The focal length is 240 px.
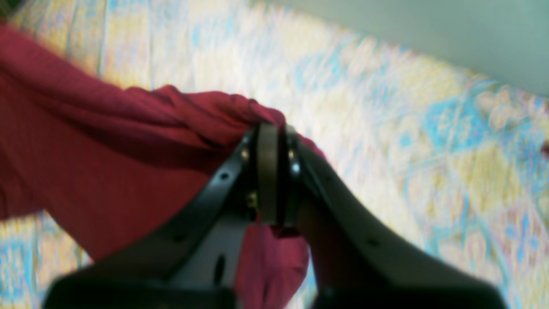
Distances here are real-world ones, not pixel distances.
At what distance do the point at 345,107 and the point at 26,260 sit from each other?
529mm

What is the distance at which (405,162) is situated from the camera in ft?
1.192

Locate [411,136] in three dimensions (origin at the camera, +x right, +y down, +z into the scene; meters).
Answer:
(0.221, -0.030, 0.381)

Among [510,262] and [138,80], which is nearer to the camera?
[510,262]

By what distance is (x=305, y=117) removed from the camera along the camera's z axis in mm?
403

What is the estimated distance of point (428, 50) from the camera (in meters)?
0.426

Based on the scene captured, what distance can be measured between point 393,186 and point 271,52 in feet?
1.095

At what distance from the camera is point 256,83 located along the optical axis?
43.8 centimetres

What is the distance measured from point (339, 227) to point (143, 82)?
1.629 ft

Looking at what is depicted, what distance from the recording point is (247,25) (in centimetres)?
50.3

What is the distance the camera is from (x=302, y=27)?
493mm

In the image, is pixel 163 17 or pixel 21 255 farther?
pixel 163 17

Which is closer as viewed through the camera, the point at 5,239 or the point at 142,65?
the point at 5,239

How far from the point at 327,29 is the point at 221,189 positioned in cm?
50.5

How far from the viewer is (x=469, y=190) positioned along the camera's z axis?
34.1 cm

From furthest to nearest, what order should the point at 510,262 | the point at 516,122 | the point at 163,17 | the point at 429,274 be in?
the point at 163,17, the point at 516,122, the point at 510,262, the point at 429,274

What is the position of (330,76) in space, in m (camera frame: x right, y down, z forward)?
(0.104, -0.146, 0.438)

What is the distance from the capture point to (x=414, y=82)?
0.425 m

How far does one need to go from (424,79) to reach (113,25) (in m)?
0.656

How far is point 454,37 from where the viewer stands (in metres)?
0.388

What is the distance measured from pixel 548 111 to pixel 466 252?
298 mm

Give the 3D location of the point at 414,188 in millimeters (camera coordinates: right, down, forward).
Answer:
(206, 50, 346)

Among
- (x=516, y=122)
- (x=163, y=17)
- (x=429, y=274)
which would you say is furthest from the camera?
(x=163, y=17)
